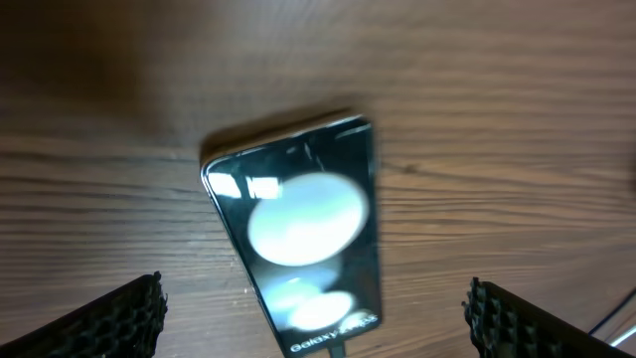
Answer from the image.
Input: Are you pointing at the phone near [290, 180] closely enough that the miss is under 2 in?
Options: No | Yes
Output: Yes
Input: Determine the axial distance between the fingertips and the phone.
Options: 1 in | 2 in
Output: 2 in
